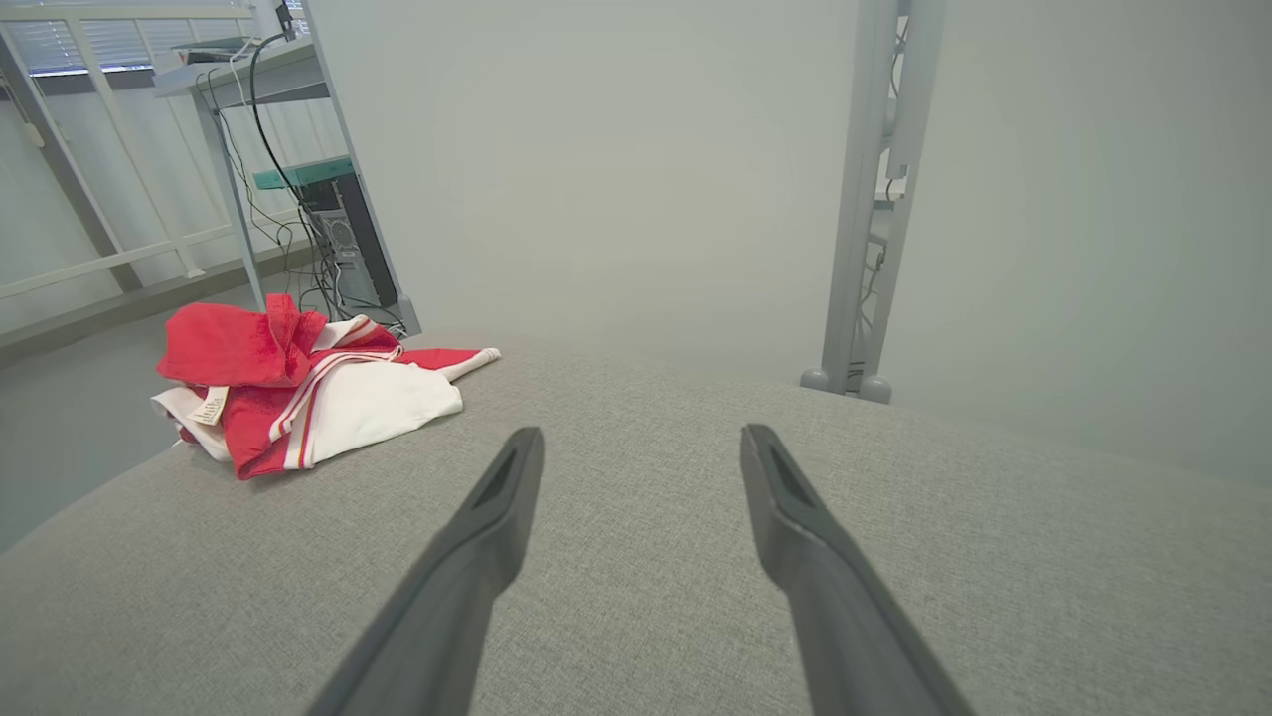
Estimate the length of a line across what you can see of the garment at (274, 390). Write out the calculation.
Real size ≈ 22.0 cm
Edges: (161, 361), (418, 427)
Apparent size = √((418 − 161)² + (427 − 361)²) = 265 px
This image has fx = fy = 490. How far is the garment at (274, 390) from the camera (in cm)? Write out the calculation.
Distance = focal length × real size / apparent size = 490 × 22.0 / 265 = 40.7 cm
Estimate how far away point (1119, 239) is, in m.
0.444
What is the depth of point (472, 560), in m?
0.072
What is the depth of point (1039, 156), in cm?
45.1
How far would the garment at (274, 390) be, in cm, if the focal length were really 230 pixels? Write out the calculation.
Distance = focal length × real size / apparent size = 230 × 22.0 / 265 = 19.1 cm
